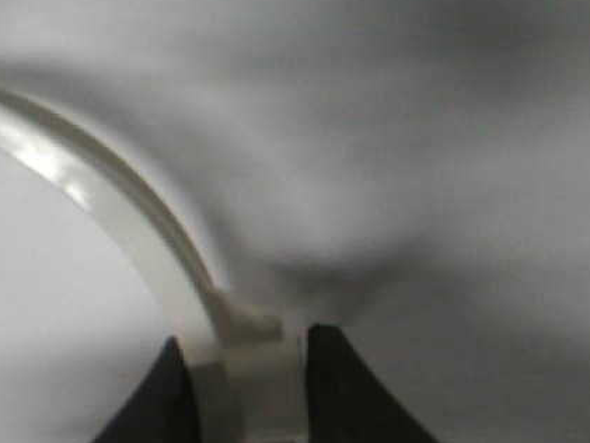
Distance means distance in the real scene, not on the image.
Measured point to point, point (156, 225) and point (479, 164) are 6.5 cm apart.
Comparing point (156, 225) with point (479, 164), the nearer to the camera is point (156, 225).
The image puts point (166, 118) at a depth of 13.0 cm.
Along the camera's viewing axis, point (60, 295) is 13.7 cm out.
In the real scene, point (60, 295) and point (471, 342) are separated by 8.2 cm, point to point.
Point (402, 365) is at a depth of 14.0 cm.
